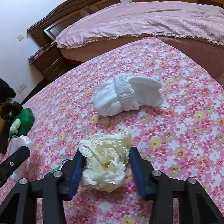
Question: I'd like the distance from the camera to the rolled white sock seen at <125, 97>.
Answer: 0.135 m.

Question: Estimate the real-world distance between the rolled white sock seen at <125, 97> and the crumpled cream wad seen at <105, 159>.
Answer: 0.072 m.

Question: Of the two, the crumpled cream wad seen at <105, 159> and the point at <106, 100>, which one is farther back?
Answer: The point at <106, 100>.

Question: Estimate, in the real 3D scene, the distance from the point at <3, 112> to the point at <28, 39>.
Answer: 1.787 m.

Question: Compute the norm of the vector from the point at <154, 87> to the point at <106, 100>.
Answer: 0.056 m.

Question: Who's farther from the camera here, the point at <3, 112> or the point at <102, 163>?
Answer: The point at <3, 112>.

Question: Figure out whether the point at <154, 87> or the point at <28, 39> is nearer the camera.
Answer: The point at <154, 87>.

